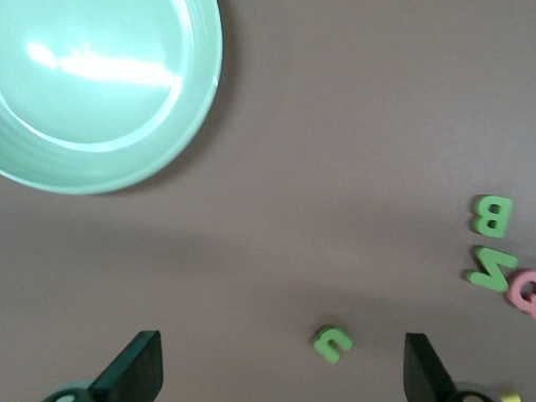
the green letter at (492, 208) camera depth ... 32 cm
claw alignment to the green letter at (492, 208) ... right: 15 cm, then up: 4 cm
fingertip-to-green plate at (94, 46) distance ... 25 cm
